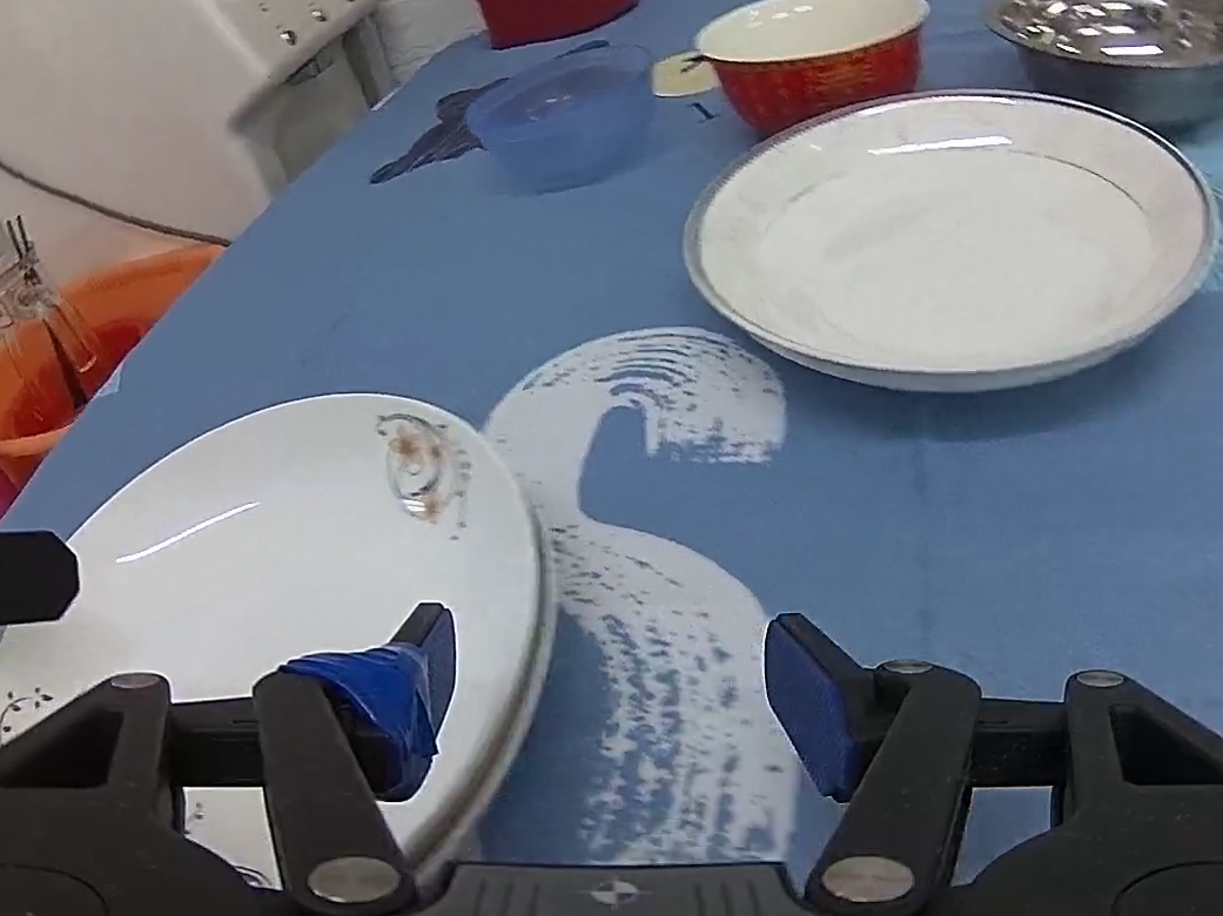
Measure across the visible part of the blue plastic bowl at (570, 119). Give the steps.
Physical size ~ 8.5 cm
Edge pixels: (489, 151), (651, 90)
Size in pixels = sqrt((651 - 489)**2 + (151 - 90)**2) = 173 px
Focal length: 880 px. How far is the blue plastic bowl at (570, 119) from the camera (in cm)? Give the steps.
Distance from the camera = focal length * physical size / size in pixels = 880 * 8.5 / 173 = 43.2 cm
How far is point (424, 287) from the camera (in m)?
0.40
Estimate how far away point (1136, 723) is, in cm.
7.7
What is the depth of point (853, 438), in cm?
24.5
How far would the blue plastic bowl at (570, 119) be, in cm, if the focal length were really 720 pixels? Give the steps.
Distance from the camera = focal length * physical size / size in pixels = 720 * 8.5 / 173 = 35.4 cm
